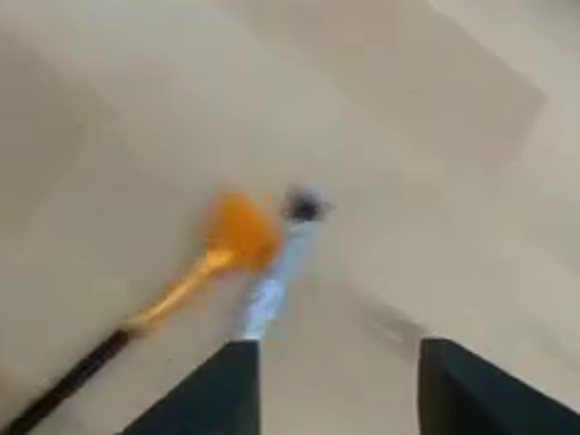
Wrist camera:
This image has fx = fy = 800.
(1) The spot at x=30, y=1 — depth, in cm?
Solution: Around 22.3 centimeters
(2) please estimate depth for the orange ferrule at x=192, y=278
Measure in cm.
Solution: Around 22.8 centimeters
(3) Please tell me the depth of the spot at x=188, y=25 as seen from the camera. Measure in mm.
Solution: Around 236 millimeters
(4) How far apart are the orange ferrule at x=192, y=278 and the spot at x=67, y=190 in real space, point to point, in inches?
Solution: Around 1.7 inches
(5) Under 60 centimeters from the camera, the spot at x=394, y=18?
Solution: Yes
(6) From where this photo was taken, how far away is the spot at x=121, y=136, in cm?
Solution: Around 22.7 centimeters
